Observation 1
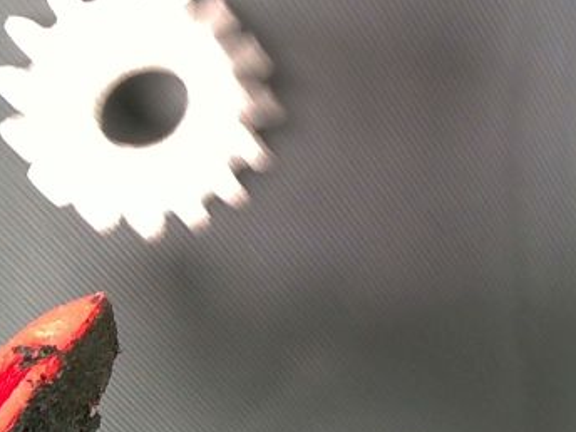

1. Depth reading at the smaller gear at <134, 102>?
The distance between the lens and the smaller gear at <134, 102> is 4.7 inches.
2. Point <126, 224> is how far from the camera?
The photo places point <126, 224> at a depth of 5.4 inches.
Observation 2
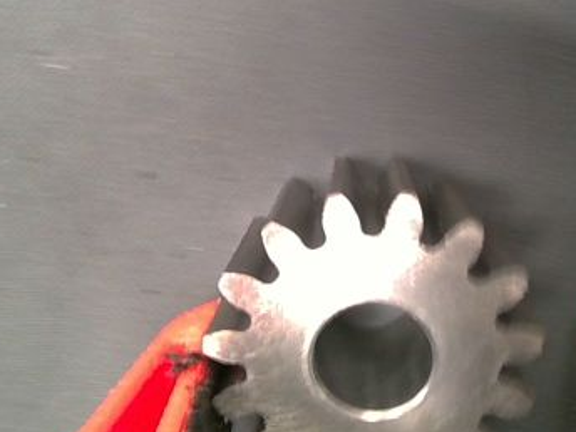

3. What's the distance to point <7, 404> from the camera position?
Measured from the camera, point <7, 404> is 4.6 inches away.
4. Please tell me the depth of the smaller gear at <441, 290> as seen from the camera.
The camera is separated from the smaller gear at <441, 290> by 3.0 inches.
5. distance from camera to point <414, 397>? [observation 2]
Point <414, 397> appears at a camera distance of 3.1 inches.
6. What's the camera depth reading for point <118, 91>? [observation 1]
Seen from the camera, point <118, 91> lies at a depth of 4.6 inches.
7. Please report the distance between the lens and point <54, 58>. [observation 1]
The distance between the camera and point <54, 58> comes out to 4.4 inches.
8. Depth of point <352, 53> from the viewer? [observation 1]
Looking through the camera, point <352, 53> is about 5.0 inches away.
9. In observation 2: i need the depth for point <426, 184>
Seen from the camera, point <426, 184> lies at a depth of 3.9 inches.
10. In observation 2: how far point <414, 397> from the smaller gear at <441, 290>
The distance separating point <414, 397> and the smaller gear at <441, 290> is roughly 0.5 inches.
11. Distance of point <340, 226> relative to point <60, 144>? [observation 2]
Between point <60, 144> and point <340, 226>, the distance is 2.0 inches.
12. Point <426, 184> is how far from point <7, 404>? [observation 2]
The distance of point <7, 404> from point <426, 184> is about 3.1 inches.
